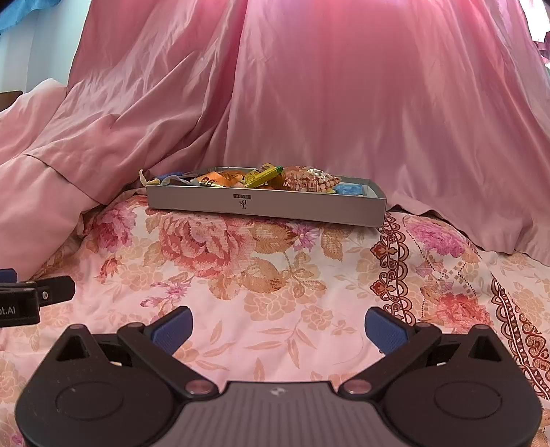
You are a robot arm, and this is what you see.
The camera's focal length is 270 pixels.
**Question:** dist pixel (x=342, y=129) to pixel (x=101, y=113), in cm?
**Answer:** Roughly 60 cm

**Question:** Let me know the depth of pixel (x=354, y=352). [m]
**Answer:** Roughly 0.22 m

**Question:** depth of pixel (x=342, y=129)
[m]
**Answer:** Roughly 0.55 m

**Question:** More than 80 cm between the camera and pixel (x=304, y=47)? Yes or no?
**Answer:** No

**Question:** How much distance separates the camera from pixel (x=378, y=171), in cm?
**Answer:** Roughly 55 cm

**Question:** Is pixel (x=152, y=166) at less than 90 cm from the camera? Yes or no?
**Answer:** Yes

